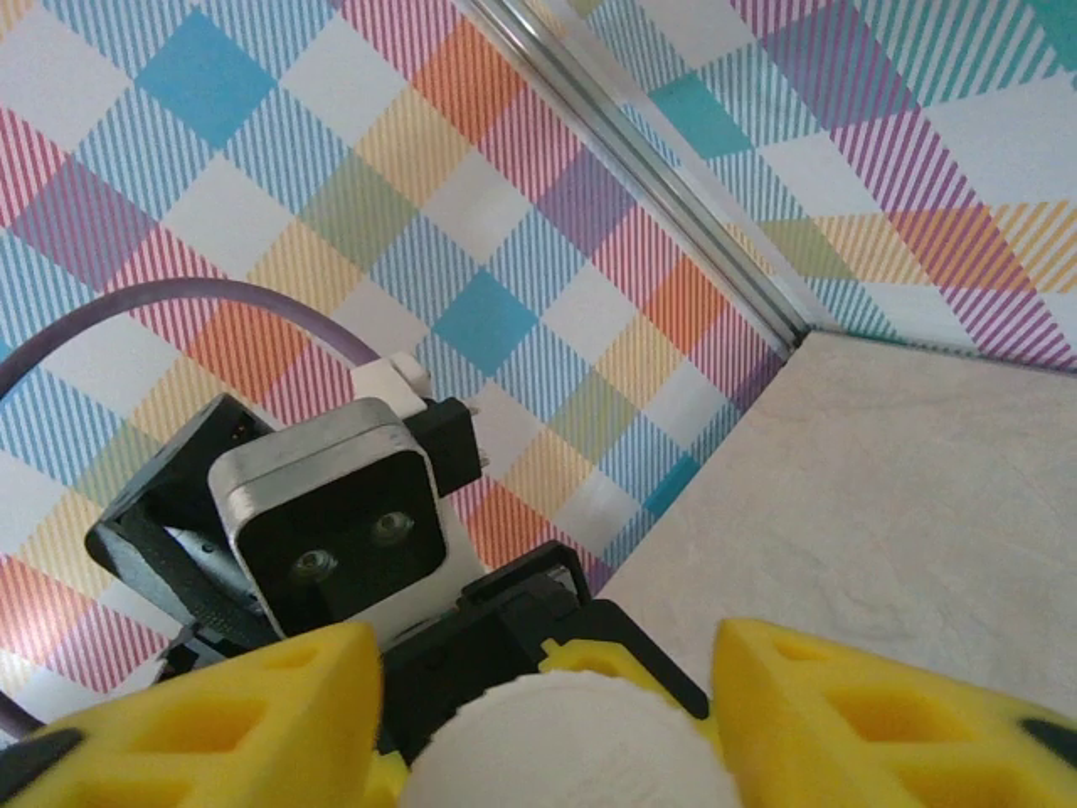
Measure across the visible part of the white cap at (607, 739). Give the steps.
True size ≈ 3.3 cm
Opposite edges: (433, 739), (705, 739)
Size in the image = 705 - 433 = 272 px
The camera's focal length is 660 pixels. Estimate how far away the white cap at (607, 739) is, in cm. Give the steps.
Distance = focal length * true size / size in the image = 660 * 3.3 / 272 = 8.0 cm
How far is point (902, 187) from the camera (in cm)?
49.0
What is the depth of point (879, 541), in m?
0.542
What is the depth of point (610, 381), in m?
0.789
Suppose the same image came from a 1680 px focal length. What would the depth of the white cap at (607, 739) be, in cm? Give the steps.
Distance = focal length * true size / size in the image = 1680 * 3.3 / 272 = 20.4 cm
